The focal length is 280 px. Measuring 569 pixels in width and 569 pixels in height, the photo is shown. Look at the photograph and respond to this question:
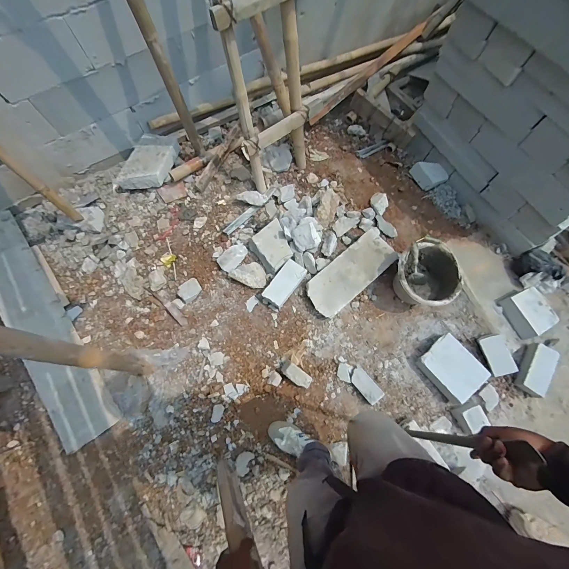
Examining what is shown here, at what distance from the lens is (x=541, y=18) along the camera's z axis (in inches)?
42.13

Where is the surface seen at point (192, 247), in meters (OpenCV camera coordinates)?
(-0.485, -0.196, 1.479)

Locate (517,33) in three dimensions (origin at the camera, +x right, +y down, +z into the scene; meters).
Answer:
(0.975, -1.048, 1.171)

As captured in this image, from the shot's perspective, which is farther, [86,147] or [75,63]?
[86,147]

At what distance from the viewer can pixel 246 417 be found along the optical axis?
1.244 meters

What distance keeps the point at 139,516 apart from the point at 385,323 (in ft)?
4.330

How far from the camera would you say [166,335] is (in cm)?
135.3

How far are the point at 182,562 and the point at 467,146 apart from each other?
232.0cm

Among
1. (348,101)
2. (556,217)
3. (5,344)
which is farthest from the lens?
(348,101)

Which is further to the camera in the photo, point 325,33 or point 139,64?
point 325,33

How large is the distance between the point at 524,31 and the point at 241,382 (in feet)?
6.215

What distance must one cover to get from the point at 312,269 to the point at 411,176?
912 millimetres

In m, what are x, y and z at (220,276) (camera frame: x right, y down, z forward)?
(-0.324, -0.042, 1.420)

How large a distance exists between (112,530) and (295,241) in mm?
1417

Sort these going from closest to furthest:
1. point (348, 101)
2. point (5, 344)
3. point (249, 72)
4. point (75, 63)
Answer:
point (5, 344) → point (75, 63) → point (249, 72) → point (348, 101)

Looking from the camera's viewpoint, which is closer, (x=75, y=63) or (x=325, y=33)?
(x=75, y=63)

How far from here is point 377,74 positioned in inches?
74.84

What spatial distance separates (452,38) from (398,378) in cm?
169.0

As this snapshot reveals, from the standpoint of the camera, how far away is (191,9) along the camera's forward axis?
127.8cm

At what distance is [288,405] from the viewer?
1252 mm

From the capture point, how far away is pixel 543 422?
1223 mm

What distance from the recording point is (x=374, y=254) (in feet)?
4.471

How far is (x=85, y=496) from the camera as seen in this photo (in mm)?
1115
